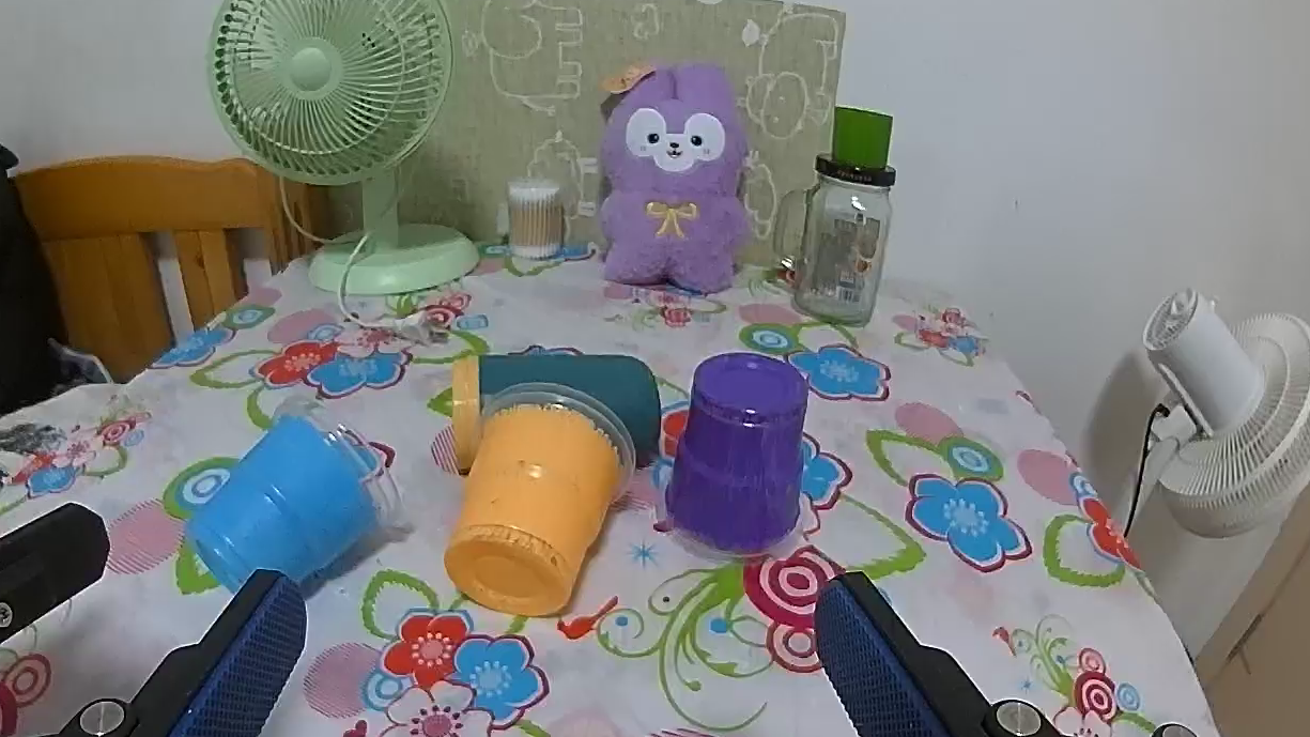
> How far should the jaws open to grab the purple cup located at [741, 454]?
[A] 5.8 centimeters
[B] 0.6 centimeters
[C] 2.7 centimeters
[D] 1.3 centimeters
A
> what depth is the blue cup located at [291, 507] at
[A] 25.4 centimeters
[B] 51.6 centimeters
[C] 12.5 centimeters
A
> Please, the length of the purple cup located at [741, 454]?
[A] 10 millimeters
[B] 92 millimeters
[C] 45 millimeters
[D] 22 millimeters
B
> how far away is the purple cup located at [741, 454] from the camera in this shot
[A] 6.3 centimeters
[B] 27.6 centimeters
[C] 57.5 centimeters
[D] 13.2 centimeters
B
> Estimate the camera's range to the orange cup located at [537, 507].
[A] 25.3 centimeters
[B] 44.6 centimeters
A
